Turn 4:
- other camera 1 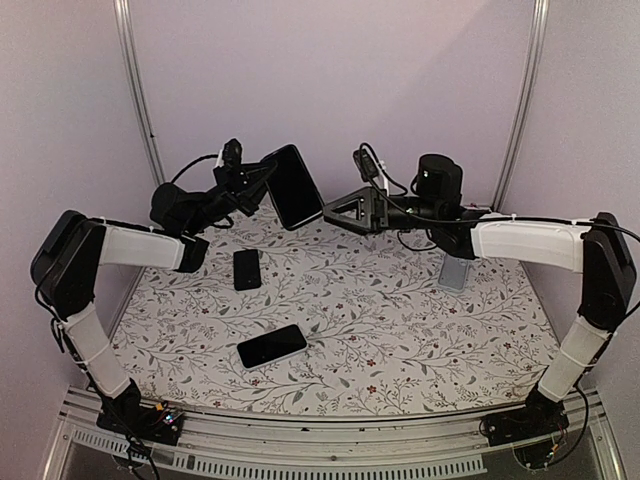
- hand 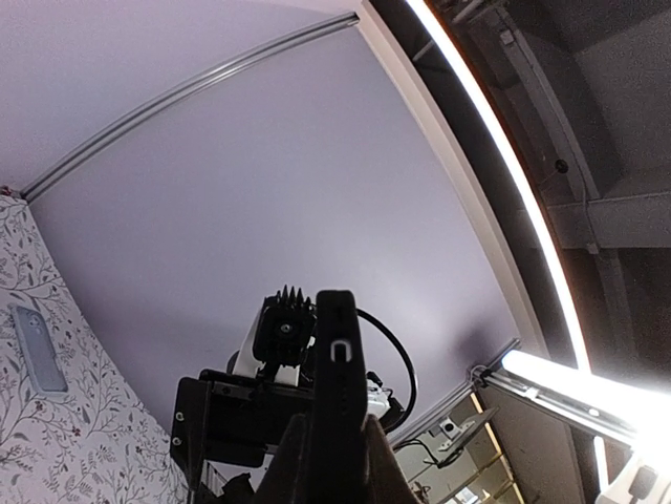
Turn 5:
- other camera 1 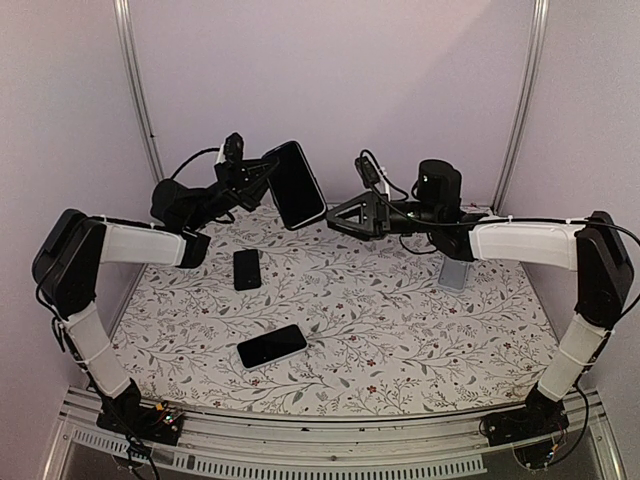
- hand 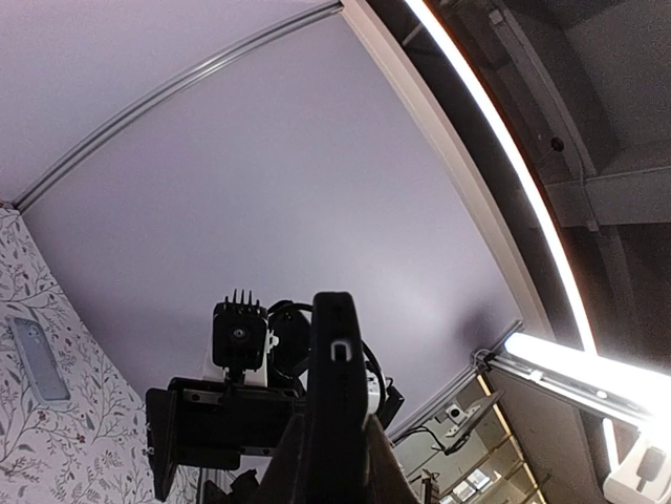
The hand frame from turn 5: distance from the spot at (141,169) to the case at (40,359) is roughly 0.45 metres
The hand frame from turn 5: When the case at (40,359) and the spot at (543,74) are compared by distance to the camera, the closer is the case at (40,359).
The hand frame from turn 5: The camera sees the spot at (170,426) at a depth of 0.20 metres.
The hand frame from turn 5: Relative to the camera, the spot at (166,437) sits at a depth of 0.19 metres.
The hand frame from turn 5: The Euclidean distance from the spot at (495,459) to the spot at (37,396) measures 5.49 metres.
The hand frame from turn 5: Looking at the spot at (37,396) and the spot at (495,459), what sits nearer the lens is the spot at (37,396).
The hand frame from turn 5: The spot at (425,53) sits 2.42 metres from the camera.
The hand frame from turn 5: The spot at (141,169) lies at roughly 0.70 metres from the camera.
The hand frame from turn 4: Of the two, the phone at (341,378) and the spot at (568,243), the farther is the spot at (568,243).
